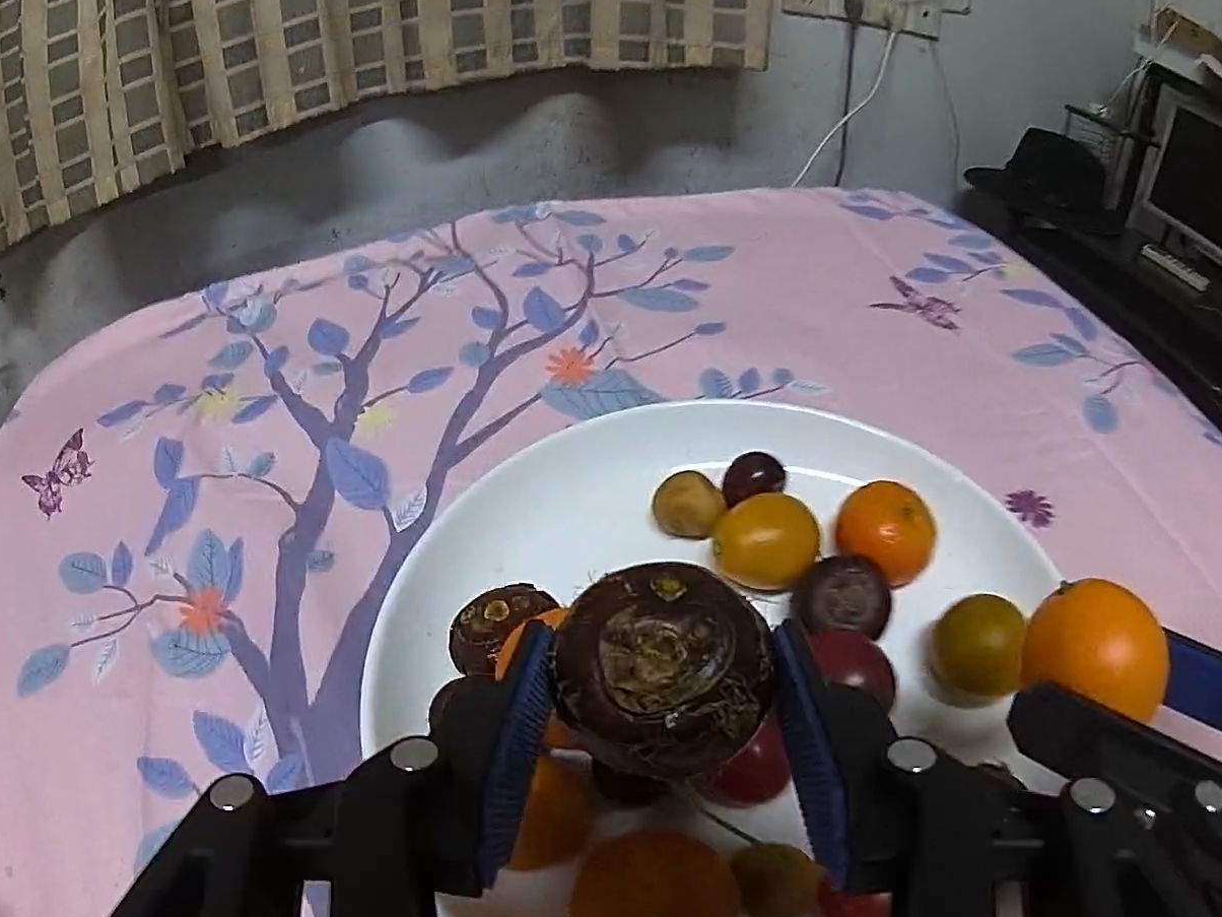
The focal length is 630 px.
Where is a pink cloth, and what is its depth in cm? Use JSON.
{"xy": [193, 465], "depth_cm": 27.2}
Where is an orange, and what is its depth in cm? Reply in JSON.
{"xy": [1094, 647], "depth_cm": 10.2}
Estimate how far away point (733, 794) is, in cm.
16.9
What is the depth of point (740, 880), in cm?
14.6
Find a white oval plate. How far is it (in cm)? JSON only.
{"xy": [566, 484], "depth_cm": 25.7}
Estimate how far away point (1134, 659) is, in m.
0.10
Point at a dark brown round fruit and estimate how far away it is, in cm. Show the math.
Position in the image: (663, 663)
Opposite edges: (555, 682), (772, 663)
Span in pixels = sqrt((772 - 555)^2 + (682 - 663)^2) = 218 px
Real span ≈ 3.9 cm
Distance from the camera = focal length * real span / span in pixels = 630 * 3.9 / 218 = 11.3 cm
